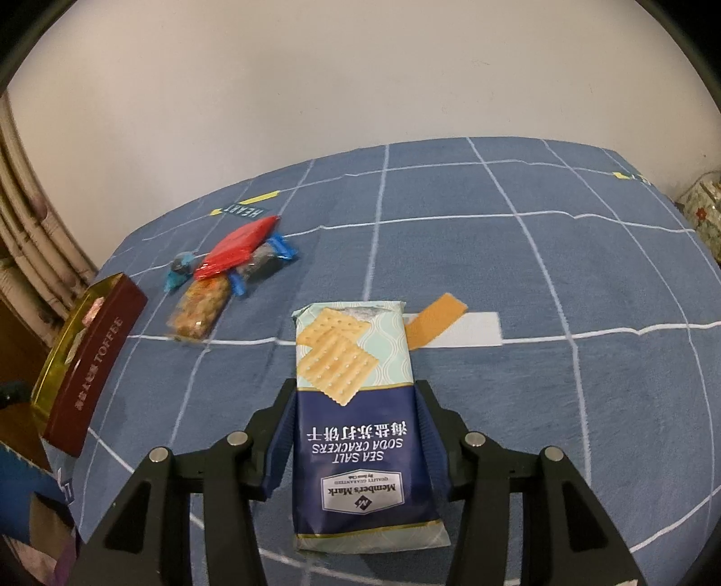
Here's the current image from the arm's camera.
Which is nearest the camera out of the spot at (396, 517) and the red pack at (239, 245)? The spot at (396, 517)
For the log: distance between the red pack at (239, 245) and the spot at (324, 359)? 158 millimeters
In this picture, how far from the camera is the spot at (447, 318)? 157 millimeters
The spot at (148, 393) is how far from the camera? 182 millimeters
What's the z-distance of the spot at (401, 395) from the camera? 111 millimeters
